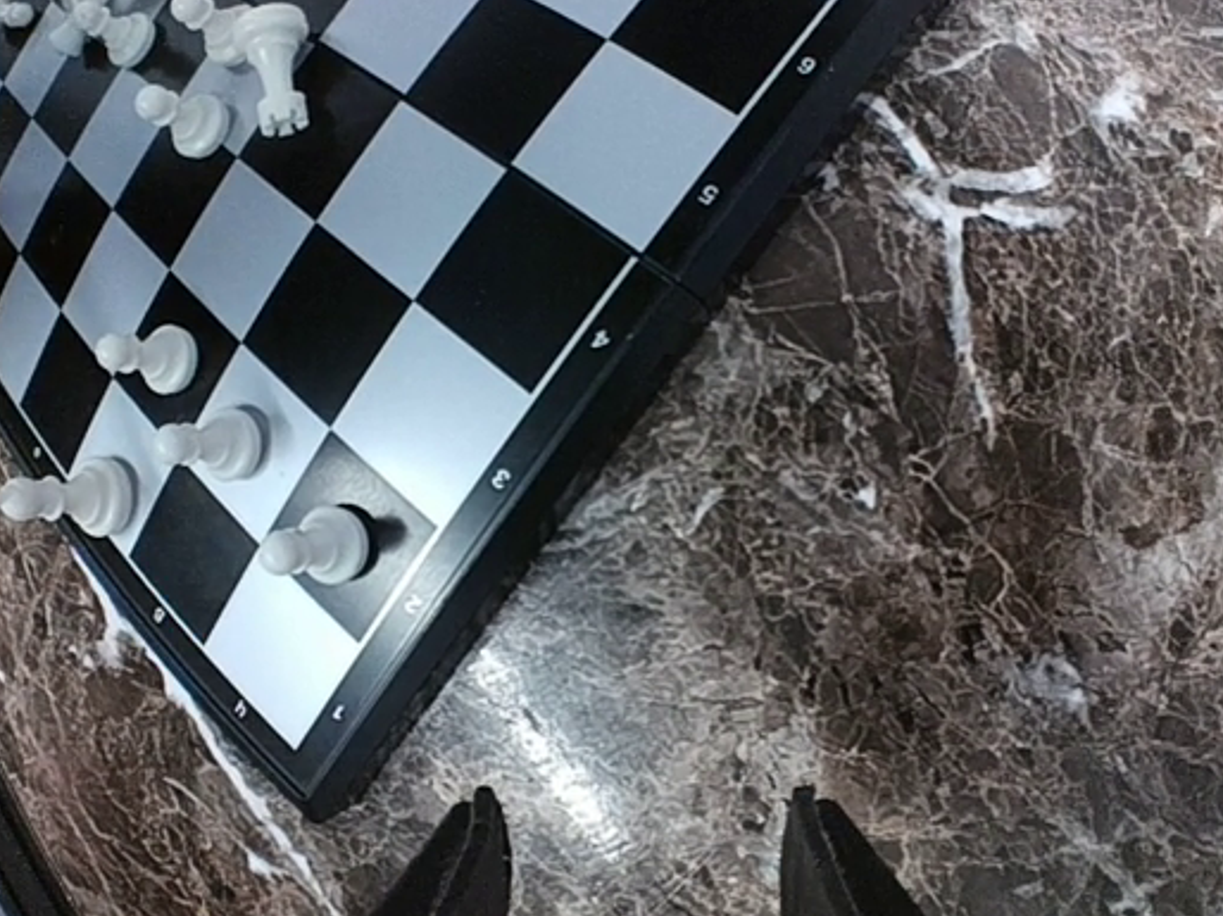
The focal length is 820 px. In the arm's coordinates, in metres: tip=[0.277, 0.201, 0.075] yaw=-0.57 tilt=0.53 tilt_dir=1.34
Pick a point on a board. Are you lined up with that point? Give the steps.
Board: at (576, 65)
Where the gripper would land: (709, 701)
Offset right in the image ≈ -0.022 m
Offset up in the image ≈ 0.126 m
Image right, in the arm's axes = (cos(yaw), sin(yaw)) = (cos(-0.57), sin(-0.57)) = (0.842, -0.540)
Image up, in the arm's axes = (-sin(yaw), cos(yaw)) = (0.540, 0.842)
Move = offset right × image right + offset up × image up = -0.022 × (0.842, -0.540) + 0.126 × (0.540, 0.842) = (0.050, 0.118) m
New position = tip + move = (0.277, 0.201) + (0.050, 0.118) = (0.327, 0.319) m
Length of the move = √(0.050² + 0.118²) = 0.128 m
Lined up (within 0.02 m)? 0.128 ≥ 0.02, so no
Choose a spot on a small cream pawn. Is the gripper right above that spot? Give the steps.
Small cream pawn: at (196, 120)
Where the gripper would land: (709, 701)
Offset right in the image ≈ -0.116 m
Offset up in the image ≈ 0.130 m
Image right, in the arm's axes = (cos(yaw), sin(yaw)) = (cos(-0.57), sin(-0.57)) = (0.842, -0.540)
Image up, in the arm's axes = (-sin(yaw), cos(yaw)) = (0.540, 0.842)
Move = offset right × image right + offset up × image up = -0.116 × (0.842, -0.540) + 0.130 × (0.540, 0.842) = (-0.027, 0.172) m
New position = tip + move = (0.277, 0.201) + (-0.027, 0.172) = (0.250, 0.373) m
Length of the move = √((-0.027)² + 0.172²) = 0.174 m
Lined up (within 0.02 m)? 0.174 ≥ 0.02, so no
